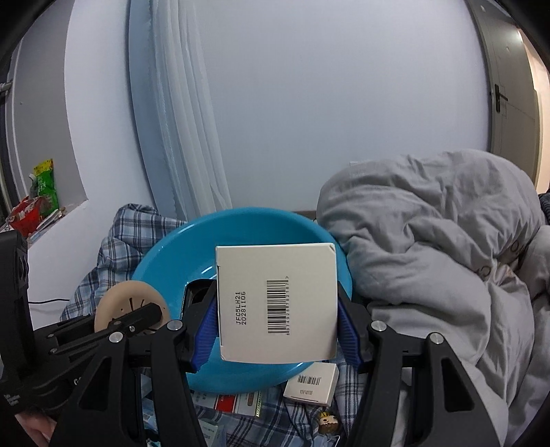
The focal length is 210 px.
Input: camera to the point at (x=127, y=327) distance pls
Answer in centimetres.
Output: around 11.9 centimetres
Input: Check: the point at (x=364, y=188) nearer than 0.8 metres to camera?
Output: yes
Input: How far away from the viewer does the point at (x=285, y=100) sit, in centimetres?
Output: around 106.6 centimetres
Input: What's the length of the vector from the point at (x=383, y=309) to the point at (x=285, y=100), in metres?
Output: around 1.202 metres
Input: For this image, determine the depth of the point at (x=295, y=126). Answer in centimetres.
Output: around 114.5 centimetres
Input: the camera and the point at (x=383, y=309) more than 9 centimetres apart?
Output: yes
